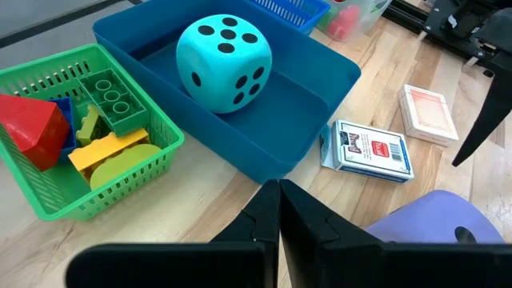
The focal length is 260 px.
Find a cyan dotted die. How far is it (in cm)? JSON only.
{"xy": [222, 50], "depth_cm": 24.9}
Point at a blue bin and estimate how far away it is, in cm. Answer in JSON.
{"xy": [262, 136], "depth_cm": 31.2}
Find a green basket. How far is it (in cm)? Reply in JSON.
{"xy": [43, 79], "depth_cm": 24.8}
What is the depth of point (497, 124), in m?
0.17
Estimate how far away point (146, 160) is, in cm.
21.1
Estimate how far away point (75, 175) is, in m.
0.24
